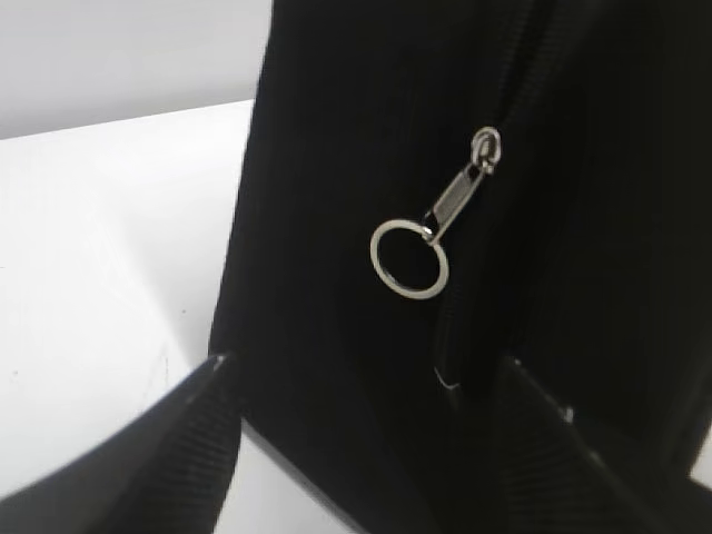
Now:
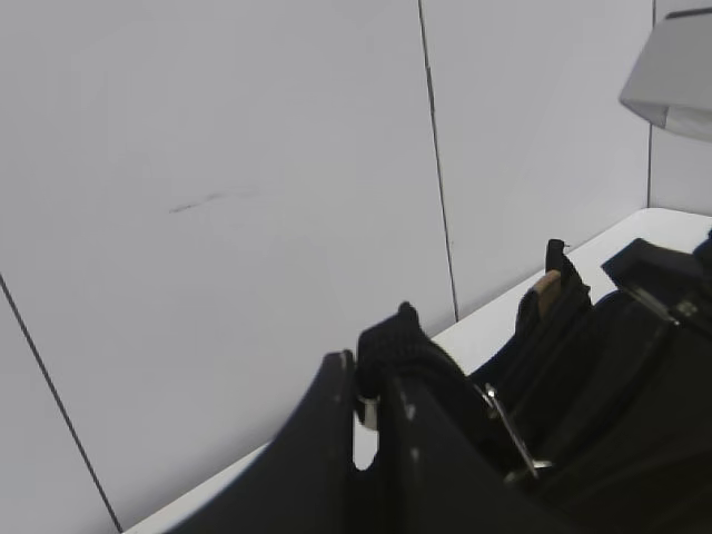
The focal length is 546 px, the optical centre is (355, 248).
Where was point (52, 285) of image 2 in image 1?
out of view
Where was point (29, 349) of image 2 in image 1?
out of view
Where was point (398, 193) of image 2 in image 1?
out of view
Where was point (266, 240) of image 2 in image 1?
out of view
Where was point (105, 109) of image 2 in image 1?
out of view
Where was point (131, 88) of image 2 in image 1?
out of view
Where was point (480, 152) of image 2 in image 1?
out of view
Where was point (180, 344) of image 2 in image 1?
out of view
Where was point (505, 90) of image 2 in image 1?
out of view
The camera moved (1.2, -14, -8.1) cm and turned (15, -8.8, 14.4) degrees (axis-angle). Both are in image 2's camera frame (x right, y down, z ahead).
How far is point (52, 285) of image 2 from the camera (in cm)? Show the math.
Same point in image 1: out of view, so can't triangulate
Depth by eye ~ 39.0 cm
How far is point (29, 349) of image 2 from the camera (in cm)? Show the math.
Same point in image 1: out of view, so can't triangulate
Depth by eye ~ 39.0 cm
